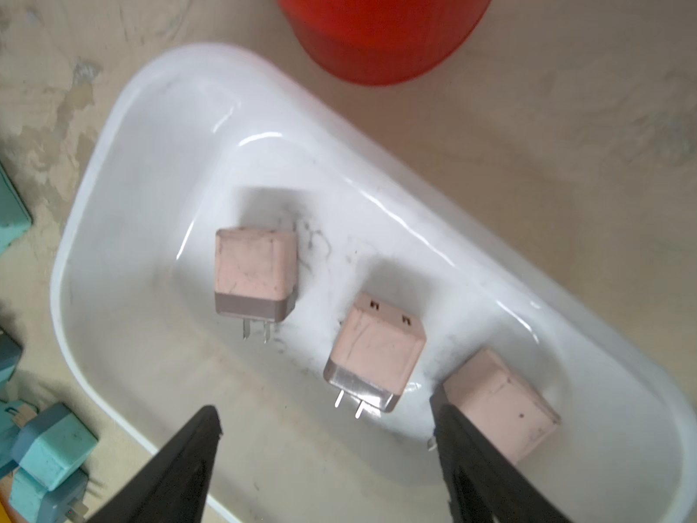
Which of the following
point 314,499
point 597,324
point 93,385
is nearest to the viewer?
point 597,324

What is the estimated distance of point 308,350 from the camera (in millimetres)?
185

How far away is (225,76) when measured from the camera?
0.351 feet

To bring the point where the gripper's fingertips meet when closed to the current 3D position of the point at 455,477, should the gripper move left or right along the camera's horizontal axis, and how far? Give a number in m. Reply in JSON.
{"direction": "right", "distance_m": 0.037}

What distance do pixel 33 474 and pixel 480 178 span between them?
369 millimetres

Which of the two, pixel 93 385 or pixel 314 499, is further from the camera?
pixel 314 499

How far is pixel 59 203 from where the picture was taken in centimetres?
19.2

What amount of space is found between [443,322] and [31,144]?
293 millimetres

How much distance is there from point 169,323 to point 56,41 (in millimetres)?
180

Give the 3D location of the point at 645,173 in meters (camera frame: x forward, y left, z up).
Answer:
(0.145, -0.136, 0.038)

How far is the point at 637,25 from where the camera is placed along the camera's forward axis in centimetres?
13.4

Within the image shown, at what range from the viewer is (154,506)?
2.37 inches

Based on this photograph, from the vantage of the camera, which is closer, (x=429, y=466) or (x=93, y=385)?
(x=93, y=385)

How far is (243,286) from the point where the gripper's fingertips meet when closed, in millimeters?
84

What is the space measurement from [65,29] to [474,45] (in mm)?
239

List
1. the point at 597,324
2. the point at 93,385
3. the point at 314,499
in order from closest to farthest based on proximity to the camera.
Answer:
the point at 597,324 → the point at 93,385 → the point at 314,499

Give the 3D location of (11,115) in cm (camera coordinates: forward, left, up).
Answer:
(18.4, 23.2, 9.4)

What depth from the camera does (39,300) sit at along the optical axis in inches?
8.33

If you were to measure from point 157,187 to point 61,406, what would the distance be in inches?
8.48

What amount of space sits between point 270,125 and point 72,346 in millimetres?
143

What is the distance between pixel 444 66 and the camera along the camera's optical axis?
0.146m

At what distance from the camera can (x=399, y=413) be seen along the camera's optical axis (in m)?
0.185

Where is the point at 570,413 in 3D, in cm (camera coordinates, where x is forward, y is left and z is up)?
(16.4, -11.6, -7.5)

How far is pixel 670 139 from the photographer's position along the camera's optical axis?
0.462 feet

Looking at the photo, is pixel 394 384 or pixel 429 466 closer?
pixel 394 384

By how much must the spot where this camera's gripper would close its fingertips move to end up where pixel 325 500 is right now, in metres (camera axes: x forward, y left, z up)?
(0.074, 0.008, -0.078)

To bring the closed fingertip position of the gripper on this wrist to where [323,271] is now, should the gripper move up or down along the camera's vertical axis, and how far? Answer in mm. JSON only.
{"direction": "up", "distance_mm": 45}
